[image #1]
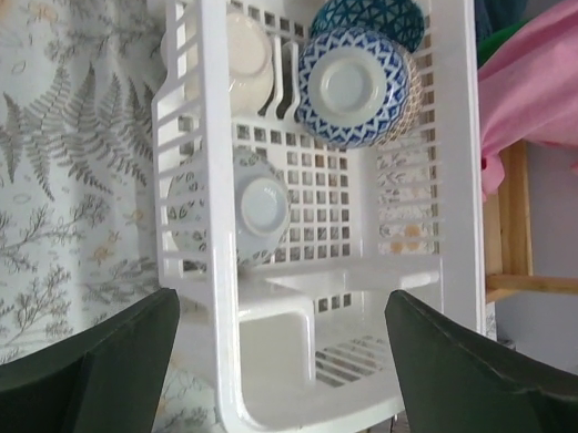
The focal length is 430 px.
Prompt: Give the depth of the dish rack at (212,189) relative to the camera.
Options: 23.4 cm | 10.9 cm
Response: 23.4 cm

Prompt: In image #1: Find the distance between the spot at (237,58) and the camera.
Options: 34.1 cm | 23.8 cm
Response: 34.1 cm

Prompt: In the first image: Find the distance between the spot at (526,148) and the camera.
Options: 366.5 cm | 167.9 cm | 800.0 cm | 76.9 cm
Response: 76.9 cm

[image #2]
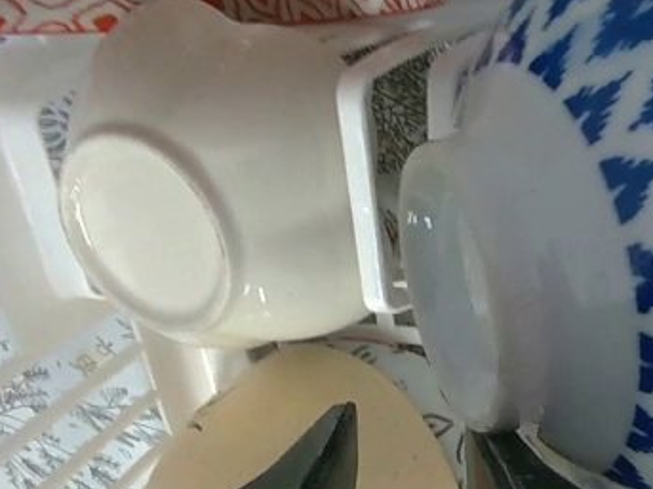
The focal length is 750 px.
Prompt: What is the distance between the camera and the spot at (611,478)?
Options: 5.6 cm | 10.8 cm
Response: 10.8 cm

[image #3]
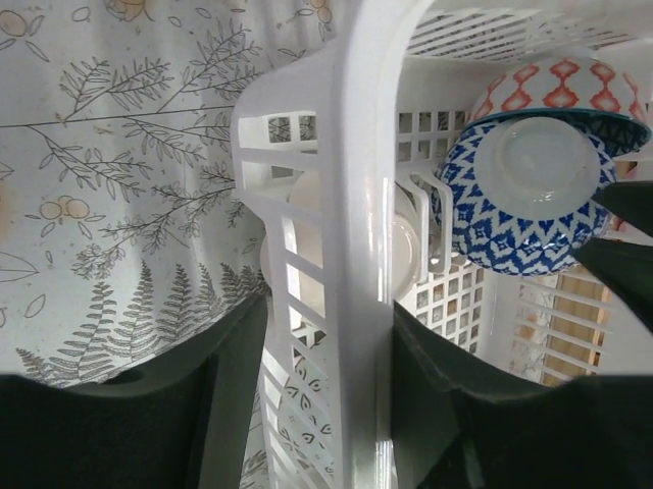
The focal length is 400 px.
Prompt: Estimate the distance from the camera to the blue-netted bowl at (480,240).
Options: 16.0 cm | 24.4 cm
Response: 24.4 cm

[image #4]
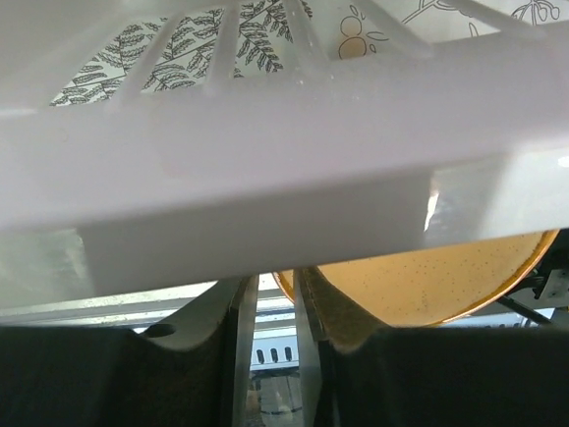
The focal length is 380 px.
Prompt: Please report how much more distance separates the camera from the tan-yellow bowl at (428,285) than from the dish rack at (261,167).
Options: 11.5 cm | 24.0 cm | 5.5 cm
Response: 11.5 cm

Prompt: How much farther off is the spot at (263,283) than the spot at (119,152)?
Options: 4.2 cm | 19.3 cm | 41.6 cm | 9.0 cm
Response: 19.3 cm

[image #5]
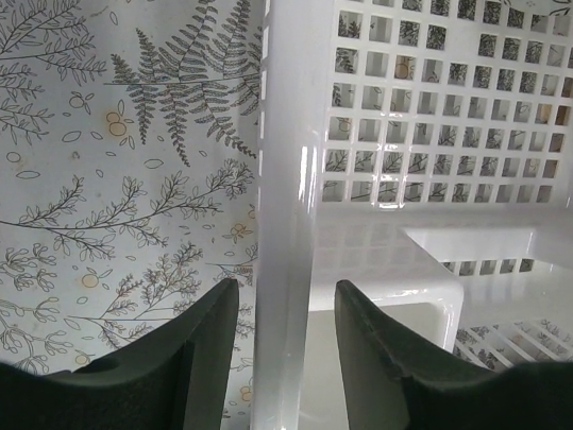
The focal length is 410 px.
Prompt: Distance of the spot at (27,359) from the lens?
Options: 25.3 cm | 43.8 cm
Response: 25.3 cm

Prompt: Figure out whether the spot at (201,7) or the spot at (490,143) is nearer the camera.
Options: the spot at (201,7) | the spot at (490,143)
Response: the spot at (201,7)

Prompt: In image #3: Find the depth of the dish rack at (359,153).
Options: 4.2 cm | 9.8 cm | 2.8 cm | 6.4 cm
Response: 9.8 cm

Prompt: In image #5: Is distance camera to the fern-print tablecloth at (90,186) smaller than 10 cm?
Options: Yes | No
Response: No

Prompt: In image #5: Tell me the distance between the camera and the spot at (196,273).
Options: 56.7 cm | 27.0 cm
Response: 27.0 cm

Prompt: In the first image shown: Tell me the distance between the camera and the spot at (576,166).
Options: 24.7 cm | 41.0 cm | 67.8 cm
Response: 67.8 cm

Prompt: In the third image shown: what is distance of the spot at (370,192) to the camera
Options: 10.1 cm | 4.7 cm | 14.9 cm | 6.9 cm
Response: 10.1 cm

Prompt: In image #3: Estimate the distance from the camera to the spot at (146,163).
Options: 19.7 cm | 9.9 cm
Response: 19.7 cm

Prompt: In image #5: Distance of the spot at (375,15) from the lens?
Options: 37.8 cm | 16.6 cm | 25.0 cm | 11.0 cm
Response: 25.0 cm

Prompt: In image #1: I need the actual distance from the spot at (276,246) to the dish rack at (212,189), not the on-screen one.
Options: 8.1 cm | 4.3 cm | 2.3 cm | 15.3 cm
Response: 15.3 cm

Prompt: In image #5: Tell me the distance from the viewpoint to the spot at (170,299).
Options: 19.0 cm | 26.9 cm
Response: 26.9 cm

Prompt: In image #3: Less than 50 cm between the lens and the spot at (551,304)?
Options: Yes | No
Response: Yes

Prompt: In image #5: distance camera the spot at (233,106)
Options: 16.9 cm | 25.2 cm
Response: 25.2 cm

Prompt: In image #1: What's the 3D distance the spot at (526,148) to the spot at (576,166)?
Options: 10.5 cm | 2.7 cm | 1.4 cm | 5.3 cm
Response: 10.5 cm

